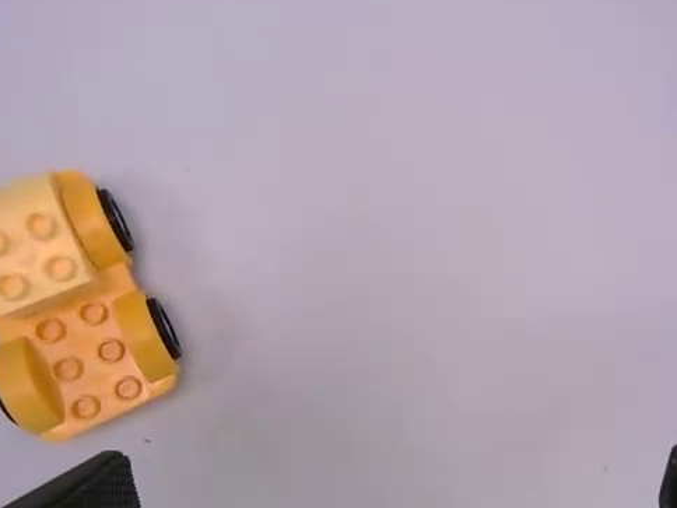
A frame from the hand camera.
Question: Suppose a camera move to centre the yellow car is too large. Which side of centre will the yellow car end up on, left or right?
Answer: right

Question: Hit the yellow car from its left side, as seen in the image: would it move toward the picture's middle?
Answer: yes

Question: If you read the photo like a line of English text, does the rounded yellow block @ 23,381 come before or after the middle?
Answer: before

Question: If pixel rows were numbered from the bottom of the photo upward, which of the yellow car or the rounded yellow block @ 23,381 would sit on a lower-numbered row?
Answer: the rounded yellow block

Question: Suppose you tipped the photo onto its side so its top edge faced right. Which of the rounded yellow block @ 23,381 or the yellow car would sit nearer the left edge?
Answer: the rounded yellow block

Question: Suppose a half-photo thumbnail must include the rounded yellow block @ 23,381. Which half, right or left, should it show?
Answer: left

